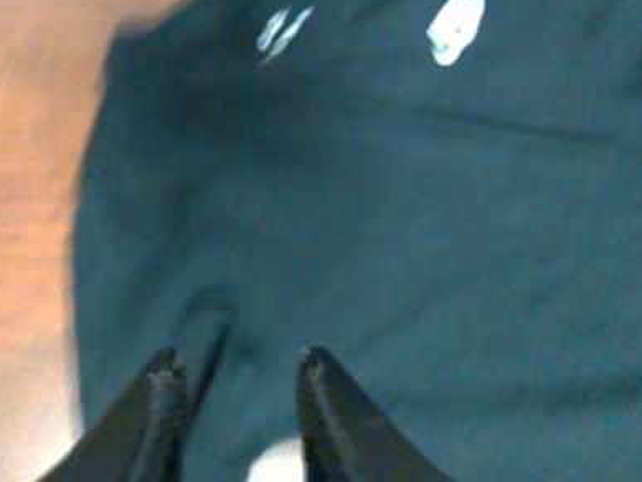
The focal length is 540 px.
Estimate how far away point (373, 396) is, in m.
0.273
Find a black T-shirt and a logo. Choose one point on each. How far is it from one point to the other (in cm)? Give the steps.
Black T-shirt: at (424, 170), depth ≈ 30.0 cm
Logo: at (457, 22), depth ≈ 32.2 cm
Difference in the image plane ≈ 9.4 cm
Depth difference = 32.2 - 30.0 = 2.2 cm
Straight-line distance = √(difference in the image plane² + depth difference²) = √(9.4² + 2.2²) = 9.7 cm
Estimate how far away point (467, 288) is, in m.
0.290
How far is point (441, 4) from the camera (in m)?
0.323
